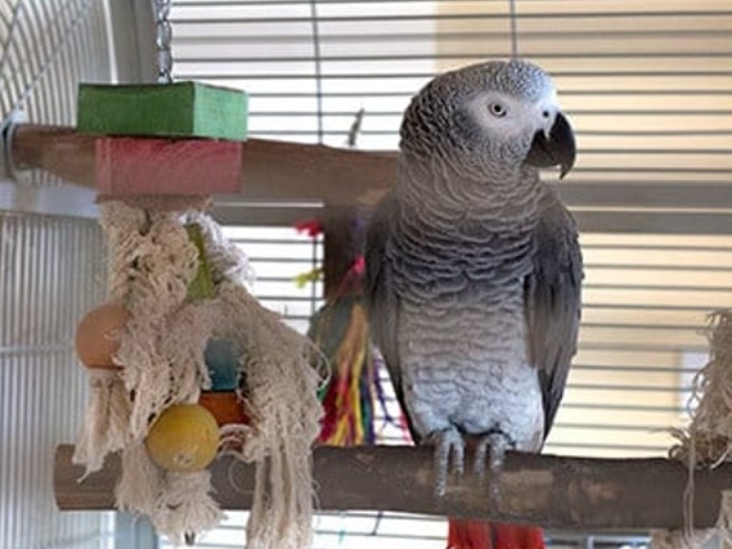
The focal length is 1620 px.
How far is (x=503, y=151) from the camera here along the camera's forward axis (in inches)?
58.8

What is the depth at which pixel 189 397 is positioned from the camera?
1.20 meters

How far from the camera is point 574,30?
210 cm

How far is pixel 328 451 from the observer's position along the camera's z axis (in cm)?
126

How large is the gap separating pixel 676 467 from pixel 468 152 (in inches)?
15.5

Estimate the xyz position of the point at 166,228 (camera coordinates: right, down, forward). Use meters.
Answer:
(-0.15, -0.04, 1.24)

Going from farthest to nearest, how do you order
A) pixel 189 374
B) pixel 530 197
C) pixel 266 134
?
pixel 266 134
pixel 530 197
pixel 189 374

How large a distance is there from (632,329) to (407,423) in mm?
528

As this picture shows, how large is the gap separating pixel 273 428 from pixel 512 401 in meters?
0.39

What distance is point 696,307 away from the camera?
203 centimetres

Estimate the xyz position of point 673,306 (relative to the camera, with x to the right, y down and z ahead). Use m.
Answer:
(0.36, 0.04, 1.93)

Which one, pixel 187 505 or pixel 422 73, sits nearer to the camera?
pixel 187 505

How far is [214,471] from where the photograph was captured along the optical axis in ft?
4.06

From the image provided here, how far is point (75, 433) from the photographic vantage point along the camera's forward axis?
71.0 inches

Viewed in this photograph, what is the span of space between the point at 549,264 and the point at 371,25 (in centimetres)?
75

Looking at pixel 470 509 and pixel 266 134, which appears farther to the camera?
pixel 266 134

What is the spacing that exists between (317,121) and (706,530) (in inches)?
38.9

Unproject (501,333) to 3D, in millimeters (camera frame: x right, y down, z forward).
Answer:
(126, 56, 1537)

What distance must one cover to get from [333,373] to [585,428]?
0.51 m

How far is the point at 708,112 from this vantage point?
71.9 inches

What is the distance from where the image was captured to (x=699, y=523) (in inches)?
48.1

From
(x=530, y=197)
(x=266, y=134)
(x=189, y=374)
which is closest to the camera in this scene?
(x=189, y=374)
